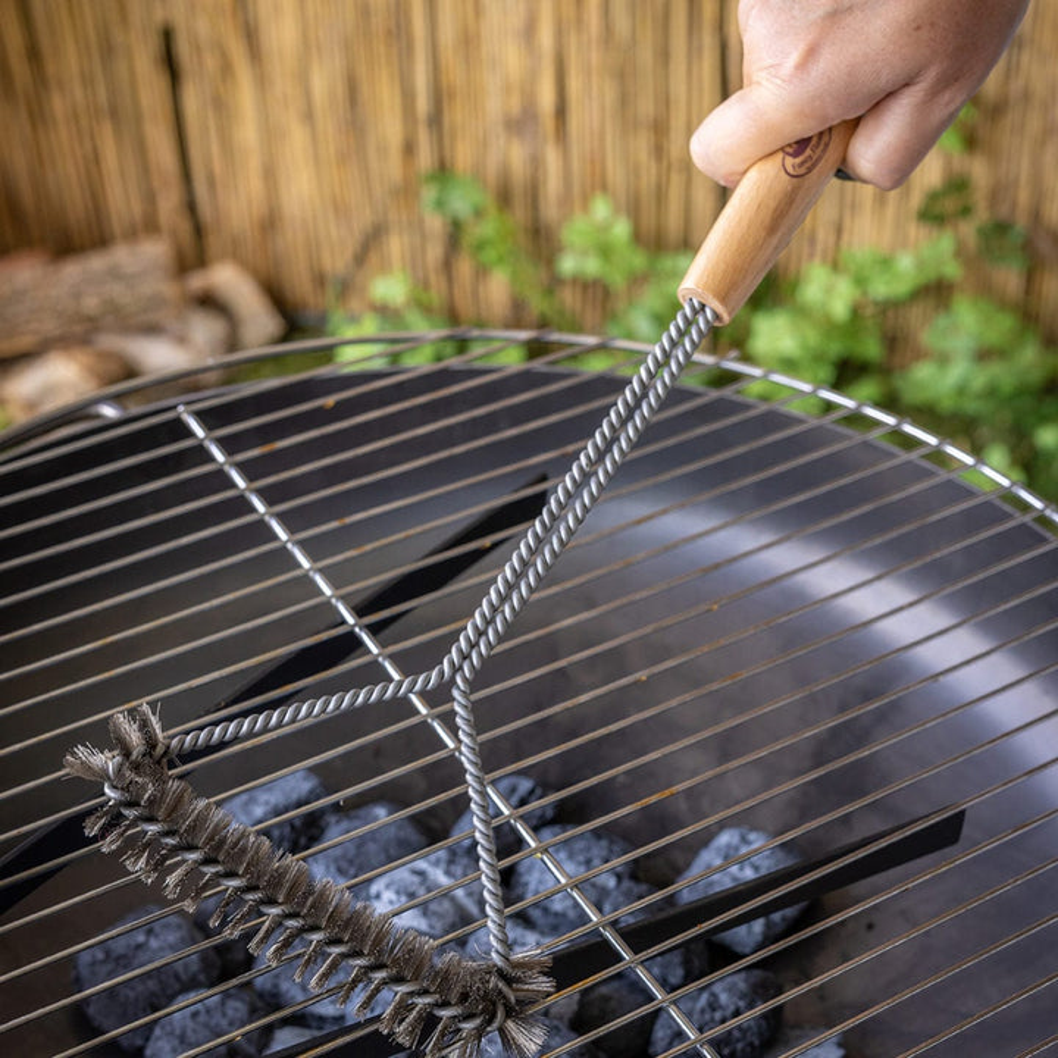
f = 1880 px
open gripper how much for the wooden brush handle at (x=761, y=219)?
Approximately 0.028 m.

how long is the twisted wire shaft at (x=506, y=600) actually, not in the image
0.263 m.

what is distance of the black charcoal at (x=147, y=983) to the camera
0.848 m from the camera.

